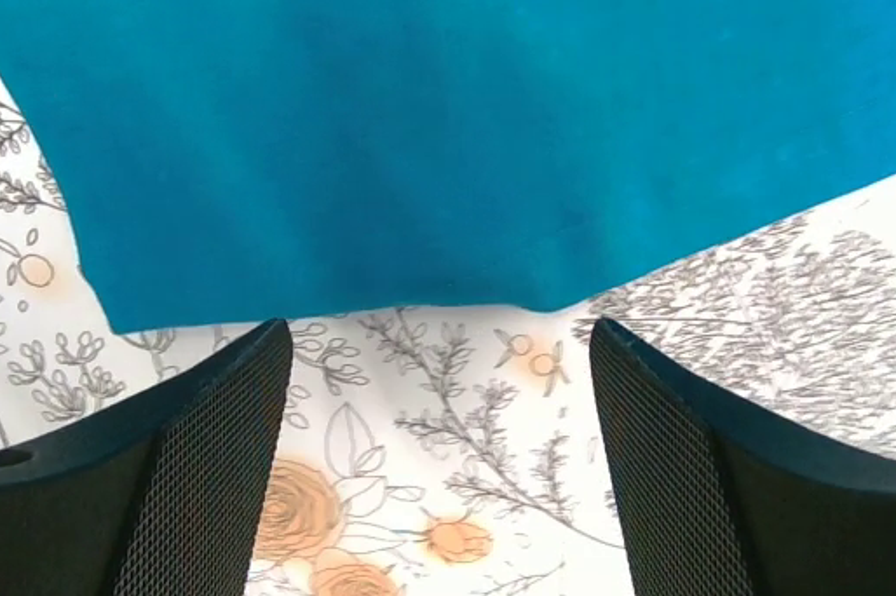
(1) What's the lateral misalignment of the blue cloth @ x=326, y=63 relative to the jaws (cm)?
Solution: left by 2.6 centimeters
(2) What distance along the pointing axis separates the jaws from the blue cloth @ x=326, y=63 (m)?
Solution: approximately 0.052 meters
